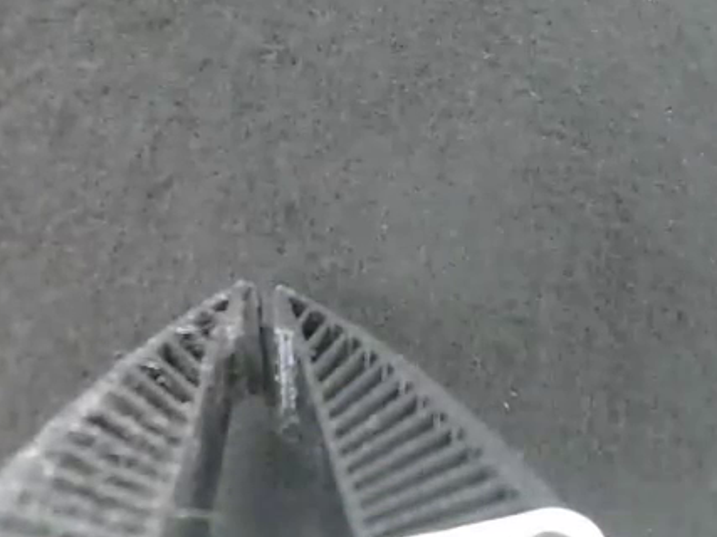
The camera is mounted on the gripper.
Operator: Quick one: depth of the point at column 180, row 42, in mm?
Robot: roughly 154 millimetres
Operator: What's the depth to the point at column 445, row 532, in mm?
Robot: roughly 83 millimetres
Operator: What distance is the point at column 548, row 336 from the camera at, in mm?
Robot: roughly 160 millimetres
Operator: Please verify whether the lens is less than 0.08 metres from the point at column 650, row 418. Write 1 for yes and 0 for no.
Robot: 0
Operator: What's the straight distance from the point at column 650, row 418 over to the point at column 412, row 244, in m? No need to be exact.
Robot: roughly 0.06 metres
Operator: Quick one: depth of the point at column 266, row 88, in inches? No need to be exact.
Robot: roughly 6 inches
